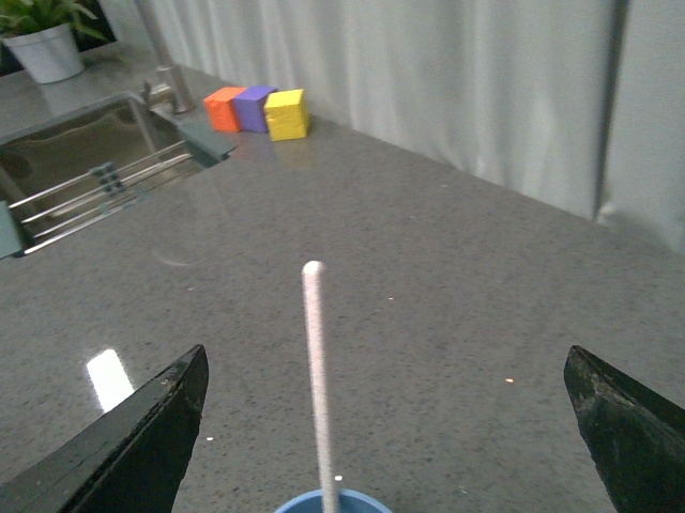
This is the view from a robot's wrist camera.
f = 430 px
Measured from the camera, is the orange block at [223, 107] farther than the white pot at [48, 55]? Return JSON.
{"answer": false}
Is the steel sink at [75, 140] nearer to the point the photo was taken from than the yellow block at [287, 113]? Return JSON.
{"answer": false}
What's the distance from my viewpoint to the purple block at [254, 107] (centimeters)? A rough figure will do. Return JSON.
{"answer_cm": 75}
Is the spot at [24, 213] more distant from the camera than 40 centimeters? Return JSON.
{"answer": true}
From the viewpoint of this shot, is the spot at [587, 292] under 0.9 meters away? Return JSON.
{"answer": true}
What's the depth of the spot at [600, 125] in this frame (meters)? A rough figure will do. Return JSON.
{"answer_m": 0.40}
